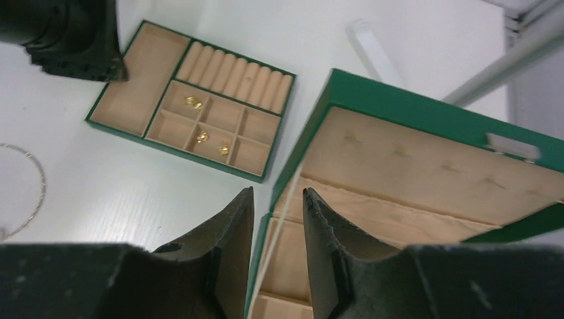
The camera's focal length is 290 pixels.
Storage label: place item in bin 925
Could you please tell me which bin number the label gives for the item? Bin 925
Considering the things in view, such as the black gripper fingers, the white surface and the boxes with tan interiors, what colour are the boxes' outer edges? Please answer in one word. Green
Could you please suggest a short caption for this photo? Robot gripper above green-edged boxes
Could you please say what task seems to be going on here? A robot seems to be handling or sorting small items with compartmented boxes.
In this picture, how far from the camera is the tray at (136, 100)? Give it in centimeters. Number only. 36.3
